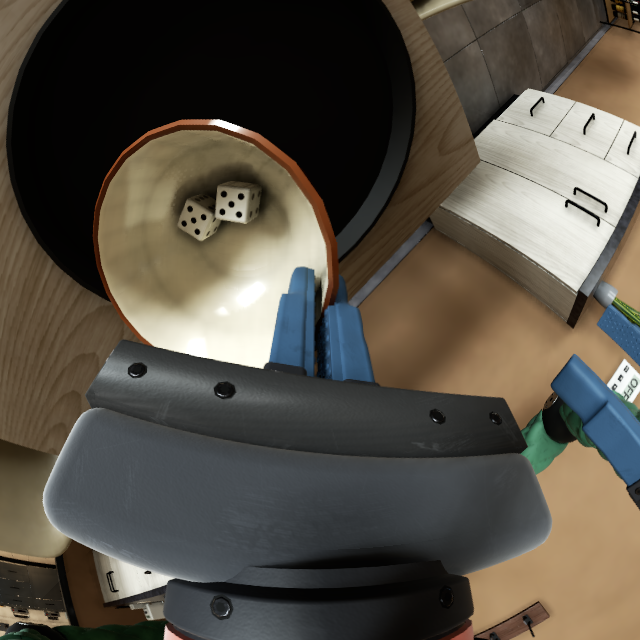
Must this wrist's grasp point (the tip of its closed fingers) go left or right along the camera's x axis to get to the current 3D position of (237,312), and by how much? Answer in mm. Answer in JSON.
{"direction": "left", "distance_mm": 51}

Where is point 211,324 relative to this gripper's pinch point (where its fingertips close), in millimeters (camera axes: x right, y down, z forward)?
(-68, 20, 29)

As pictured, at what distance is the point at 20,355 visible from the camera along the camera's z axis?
0.638 ft

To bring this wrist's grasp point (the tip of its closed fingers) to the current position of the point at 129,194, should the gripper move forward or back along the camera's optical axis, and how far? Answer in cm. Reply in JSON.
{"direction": "back", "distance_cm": 3.1}

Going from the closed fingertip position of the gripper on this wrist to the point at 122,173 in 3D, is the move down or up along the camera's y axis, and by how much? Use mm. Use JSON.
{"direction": "up", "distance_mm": 51}

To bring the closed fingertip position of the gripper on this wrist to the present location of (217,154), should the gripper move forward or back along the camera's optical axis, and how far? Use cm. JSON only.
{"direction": "back", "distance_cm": 2.4}

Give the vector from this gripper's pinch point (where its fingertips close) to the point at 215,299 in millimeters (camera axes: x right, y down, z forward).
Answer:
(-66, 4, 32)

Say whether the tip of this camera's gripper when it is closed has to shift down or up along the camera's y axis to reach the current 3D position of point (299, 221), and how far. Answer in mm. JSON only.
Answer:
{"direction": "up", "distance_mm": 36}

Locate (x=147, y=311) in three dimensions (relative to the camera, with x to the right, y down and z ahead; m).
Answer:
(-0.104, -0.005, 0.156)

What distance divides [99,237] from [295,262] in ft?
0.37

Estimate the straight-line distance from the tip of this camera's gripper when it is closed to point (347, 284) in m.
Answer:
0.22

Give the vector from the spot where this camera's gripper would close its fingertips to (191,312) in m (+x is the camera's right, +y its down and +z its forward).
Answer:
(-0.082, 0.013, 0.027)

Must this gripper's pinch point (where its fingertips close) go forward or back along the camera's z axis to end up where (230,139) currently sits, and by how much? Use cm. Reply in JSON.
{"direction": "back", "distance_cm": 4.5}

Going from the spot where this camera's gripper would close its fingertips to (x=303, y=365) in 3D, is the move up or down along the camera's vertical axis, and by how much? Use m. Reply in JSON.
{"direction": "down", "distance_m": 0.031}

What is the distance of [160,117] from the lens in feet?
0.52

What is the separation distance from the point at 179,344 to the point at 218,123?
12.4cm

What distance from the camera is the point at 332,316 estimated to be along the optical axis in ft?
0.38

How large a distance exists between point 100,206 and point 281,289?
0.376 feet

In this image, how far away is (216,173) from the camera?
144 millimetres

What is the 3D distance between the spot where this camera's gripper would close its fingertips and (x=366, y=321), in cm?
126.0
